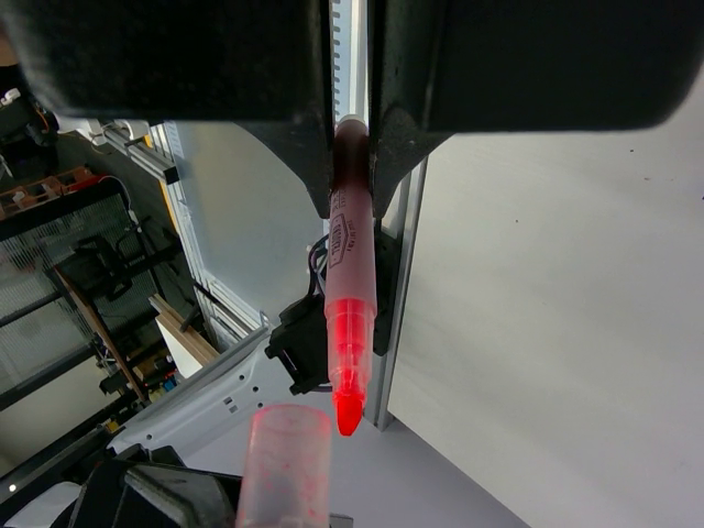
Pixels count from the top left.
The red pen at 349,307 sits 8.3 cm from the camera.
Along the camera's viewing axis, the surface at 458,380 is 51.4 cm out.
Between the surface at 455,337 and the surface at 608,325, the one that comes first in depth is the surface at 608,325.
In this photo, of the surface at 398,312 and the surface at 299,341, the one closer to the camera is the surface at 299,341.
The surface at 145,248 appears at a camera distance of 431.4 cm.
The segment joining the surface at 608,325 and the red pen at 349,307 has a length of 33.3 cm.
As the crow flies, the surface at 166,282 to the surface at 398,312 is 435.6 cm.
